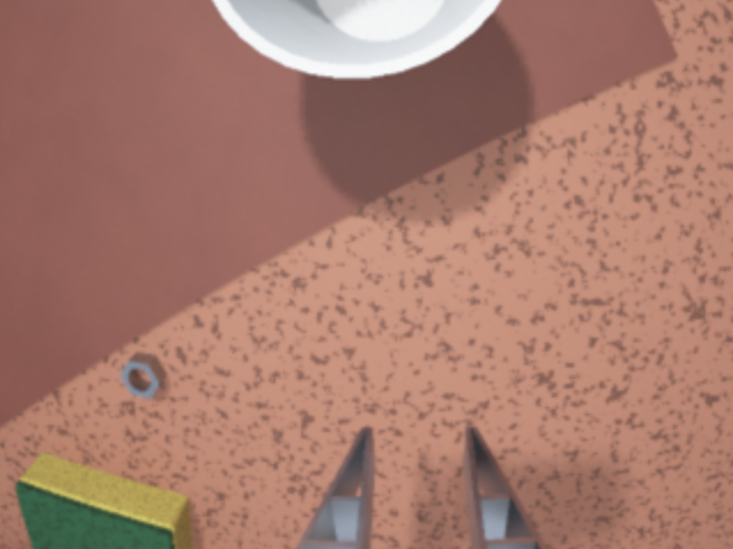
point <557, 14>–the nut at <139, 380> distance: 9.9 inches
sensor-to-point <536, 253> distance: 9.1 inches
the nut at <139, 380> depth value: 10.6 inches
